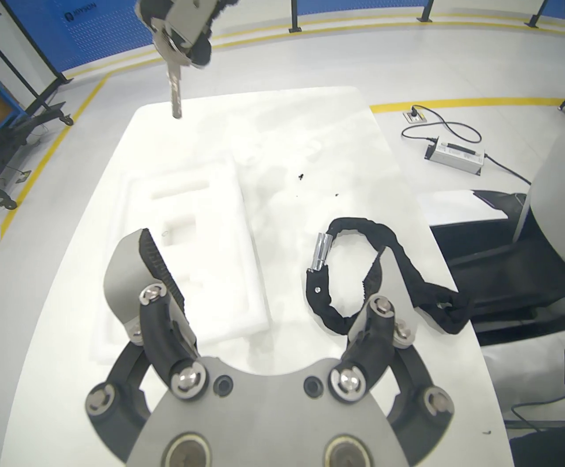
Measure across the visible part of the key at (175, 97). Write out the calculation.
Actual span ≈ 3.7 cm
Endpoints: (173, 63), (177, 118)
Apparent span = √((177 − 173)² + (118 − 63)²) = 55 px
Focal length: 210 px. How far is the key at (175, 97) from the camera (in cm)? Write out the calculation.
Distance = focal length × actual span ÷ apparent span = 210 × 3.7 ÷ 55 = 14.1 cm
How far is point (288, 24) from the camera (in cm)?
218.8
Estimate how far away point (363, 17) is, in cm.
216.4
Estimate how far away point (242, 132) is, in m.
0.467
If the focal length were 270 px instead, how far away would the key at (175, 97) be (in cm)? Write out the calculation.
Distance = focal length × actual span ÷ apparent span = 270 × 3.7 ÷ 55 = 18.2 cm
